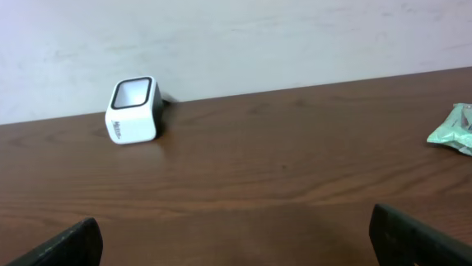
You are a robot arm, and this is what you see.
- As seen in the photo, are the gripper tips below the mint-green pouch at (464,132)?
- Yes.
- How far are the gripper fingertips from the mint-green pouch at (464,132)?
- 391 mm.
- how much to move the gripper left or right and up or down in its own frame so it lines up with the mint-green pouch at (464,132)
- 302 mm right / 64 mm down.
